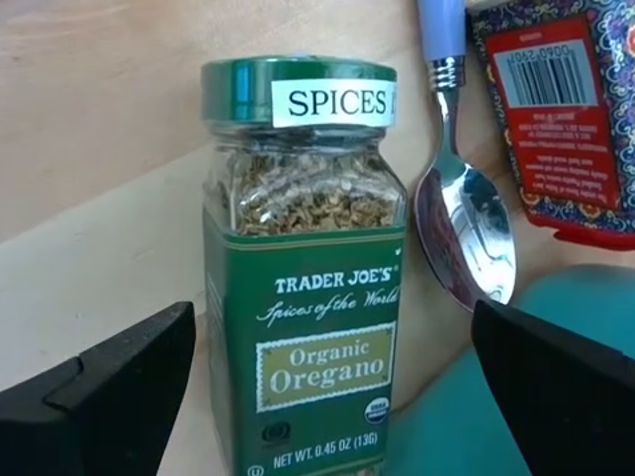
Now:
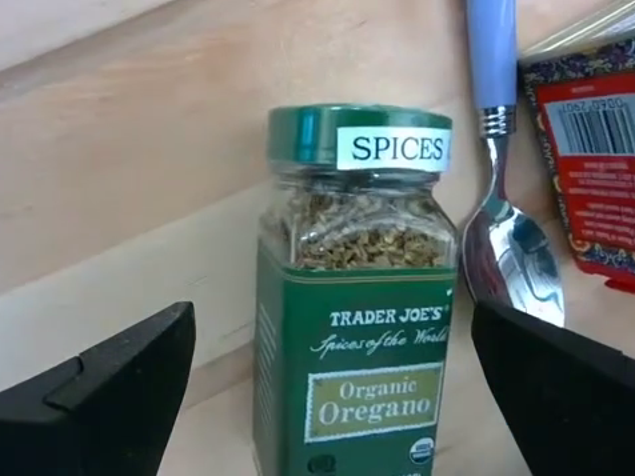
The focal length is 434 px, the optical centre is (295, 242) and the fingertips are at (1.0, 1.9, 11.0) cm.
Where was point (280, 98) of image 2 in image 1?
[216, 52]
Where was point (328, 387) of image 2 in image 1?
[278, 355]
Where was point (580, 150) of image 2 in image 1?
[529, 101]
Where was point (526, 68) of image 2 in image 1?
[475, 16]
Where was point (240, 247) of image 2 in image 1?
[186, 214]
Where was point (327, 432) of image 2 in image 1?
[280, 400]
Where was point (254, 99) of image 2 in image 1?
[186, 53]
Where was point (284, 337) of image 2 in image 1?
[227, 307]
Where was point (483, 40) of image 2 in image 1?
out of view
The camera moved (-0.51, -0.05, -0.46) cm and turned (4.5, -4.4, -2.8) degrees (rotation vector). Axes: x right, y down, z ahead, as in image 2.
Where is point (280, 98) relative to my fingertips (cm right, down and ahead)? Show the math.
In image 1: (216, 52)
Lens distortion: small, but the shift is too small to rely on once the turn is undone
Estimated depth: about 12.1 cm
Right of the camera = (x - centre x) * depth / focal length = (280 - 295) * 12.1 / 434 = -0.4 cm
Down from the camera = (y - centre y) * depth / focal length = (98 - 242) * 12.1 / 434 = -4.0 cm
Offset = (right, down, depth) - fingertips = (-0.4, -4.0, 12.1) - (1.0, 1.9, 11.0) = (-1.4, -5.9, 1.1) cm
Between the fingers? no
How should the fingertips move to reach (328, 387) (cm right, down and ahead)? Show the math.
In image 1: (278, 355)
Lens distortion: small
Without the rotation = (278, 355) rotated by (-4.5, 4.4, 2.8) degrees = (305, 392)
Disparity in x = 305 - 328 = -23 px
Pixels from centre = 305 - 295 = 10 px
Depth = (focal length * move right - pixels from centre * move ahead) / disparity = (434 * (-0.51) - 10 * (-0.46)) / (-23) = (-221.34 - (-4.6)) / (-23) = -216.74 / (-23) = 9.4 cm
Right of the camera = (x - centre x) * depth / focal length = (328 - 295) * 9.4 / 434 = 0.7 cm
Down from the camera = (y - centre y) * depth / focal length = (387 - 242) * 9.4 / 434 = 3.1 cm
Offset = (right, down, depth) - fingertips = (0.7, 3.1, 9.4) - (1.0, 1.9, 11.0) = (-0.3, 1.2, -1.6) cm
Between the fingers? yes
